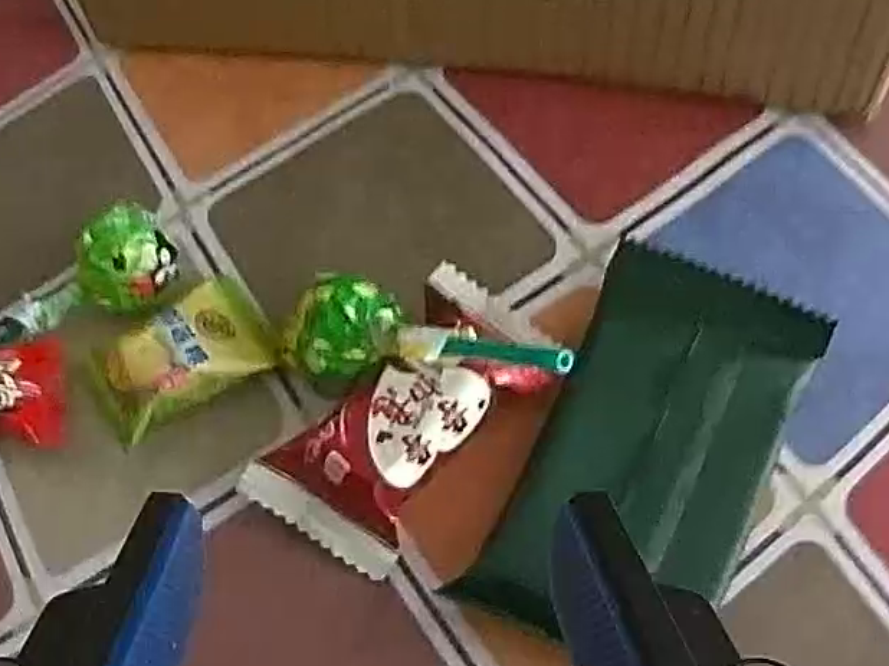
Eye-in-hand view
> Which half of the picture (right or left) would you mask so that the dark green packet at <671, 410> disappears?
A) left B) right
B)
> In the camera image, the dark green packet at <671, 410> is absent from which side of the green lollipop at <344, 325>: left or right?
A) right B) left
B)
